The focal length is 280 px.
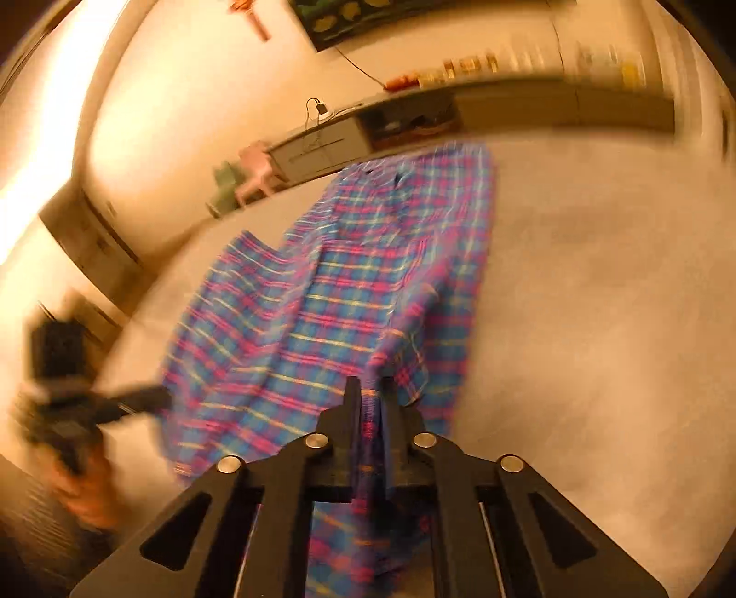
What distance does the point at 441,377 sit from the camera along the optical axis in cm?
13.1

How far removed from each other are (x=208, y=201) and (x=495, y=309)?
121.82 inches

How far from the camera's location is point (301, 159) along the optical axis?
58.09 inches

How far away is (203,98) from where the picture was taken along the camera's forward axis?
58.09 inches

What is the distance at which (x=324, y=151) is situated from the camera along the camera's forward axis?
54.95 inches

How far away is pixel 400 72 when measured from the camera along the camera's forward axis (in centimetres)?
114.6

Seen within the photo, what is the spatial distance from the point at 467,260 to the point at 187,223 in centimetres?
360.7

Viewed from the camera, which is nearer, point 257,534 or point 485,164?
point 257,534

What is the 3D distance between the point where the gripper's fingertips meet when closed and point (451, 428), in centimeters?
4.1

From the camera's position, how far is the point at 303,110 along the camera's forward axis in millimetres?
1500

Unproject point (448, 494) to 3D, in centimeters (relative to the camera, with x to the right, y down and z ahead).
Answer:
(2.0, 4.5, 5.9)

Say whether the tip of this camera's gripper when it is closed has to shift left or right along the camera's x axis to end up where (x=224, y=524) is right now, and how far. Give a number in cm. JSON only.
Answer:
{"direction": "left", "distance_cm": 3.6}

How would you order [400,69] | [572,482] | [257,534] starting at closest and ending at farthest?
[257,534]
[572,482]
[400,69]

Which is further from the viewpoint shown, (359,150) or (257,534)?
(359,150)

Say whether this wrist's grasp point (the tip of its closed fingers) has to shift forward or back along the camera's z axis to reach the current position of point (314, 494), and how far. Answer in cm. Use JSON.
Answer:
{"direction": "back", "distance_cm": 6.0}

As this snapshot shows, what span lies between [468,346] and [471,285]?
4.0cm

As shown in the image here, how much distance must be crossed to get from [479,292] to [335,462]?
121mm

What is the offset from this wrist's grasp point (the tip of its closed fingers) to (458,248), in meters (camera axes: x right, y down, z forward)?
(0.059, -0.079, 0.050)

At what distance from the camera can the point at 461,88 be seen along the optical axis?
891mm

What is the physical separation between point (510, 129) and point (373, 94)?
827mm

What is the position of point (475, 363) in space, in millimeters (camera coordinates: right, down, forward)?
(52, 24, 129)

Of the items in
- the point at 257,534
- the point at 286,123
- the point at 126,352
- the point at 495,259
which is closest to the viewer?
the point at 257,534

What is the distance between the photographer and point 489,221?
0.186 metres

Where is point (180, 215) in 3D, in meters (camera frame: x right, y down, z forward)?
(-2.260, -1.173, 2.729)

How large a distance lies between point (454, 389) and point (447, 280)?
0.221 feet

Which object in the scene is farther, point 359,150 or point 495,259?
point 359,150

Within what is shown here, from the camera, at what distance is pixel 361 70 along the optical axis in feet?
3.904
